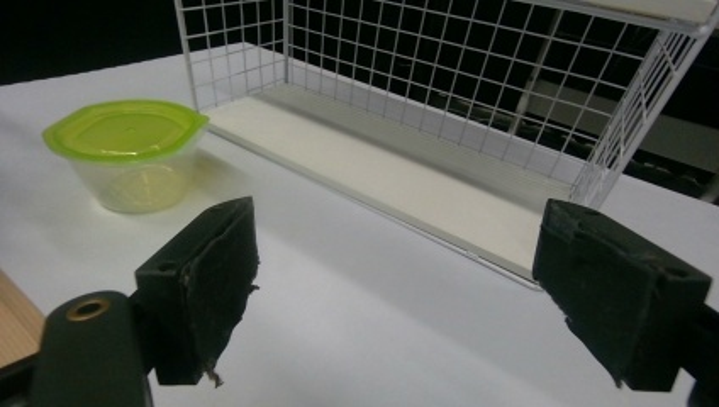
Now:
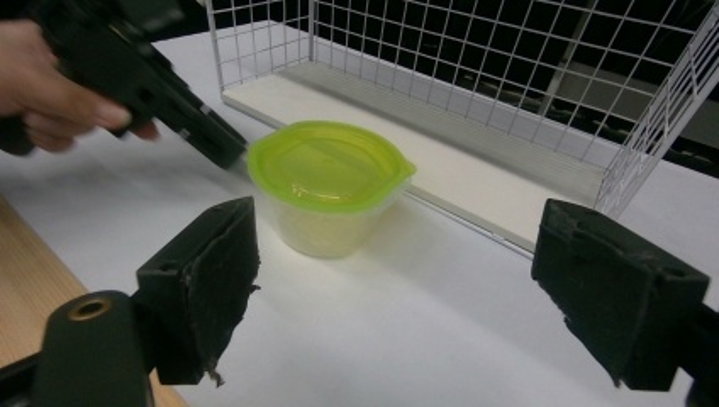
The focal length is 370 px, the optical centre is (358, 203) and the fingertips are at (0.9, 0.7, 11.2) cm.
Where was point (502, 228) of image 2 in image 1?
[476, 245]
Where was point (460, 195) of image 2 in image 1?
[435, 214]
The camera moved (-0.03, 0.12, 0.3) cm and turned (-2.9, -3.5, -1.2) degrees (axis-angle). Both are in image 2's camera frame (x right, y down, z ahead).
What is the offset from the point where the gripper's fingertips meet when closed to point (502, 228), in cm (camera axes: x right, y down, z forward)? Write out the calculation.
In image 1: (476, 245)
Lens distortion: small
Without the rotation = (476, 245) rotated by (2.9, 3.5, 1.2) degrees = (500, 230)
Shift in x = 500 − 502 = -2 px, too small to triangulate
Estimated depth ≈ 29.0 cm
Right of the camera = (x − centre x) × depth ÷ focal length = (502 − 358) × 29.0 ÷ 370 = 11.3 cm
Down from the camera = (y − centre y) × depth ÷ focal length = (228 − 203) × 29.0 ÷ 370 = 2.0 cm
Offset = (right, down, depth) − fingertips = (11.3, 2.0, 29.0) − (0.9, 0.7, 11.2) = (10.4, 1.3, 17.8) cm
Between the fingers? no
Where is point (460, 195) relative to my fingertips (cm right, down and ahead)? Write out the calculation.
In image 1: (435, 214)
Lens distortion: small
Without the rotation = (435, 214) rotated by (2.9, 3.5, 1.2) degrees = (459, 197)
Shift in y = 197 − 195 = 2 px, too small to triangulate
Estimated depth ≈ 31.6 cm
Right of the camera = (x − centre x) × depth ÷ focal length = (460 − 358) × 31.6 ÷ 370 = 8.7 cm
Down from the camera = (y − centre y) × depth ÷ focal length = (195 − 203) × 31.6 ÷ 370 = -0.7 cm
Offset = (right, down, depth) − fingertips = (8.7, -0.7, 31.6) − (0.9, 0.7, 11.2) = (7.8, -1.4, 20.4) cm
Between the fingers? no
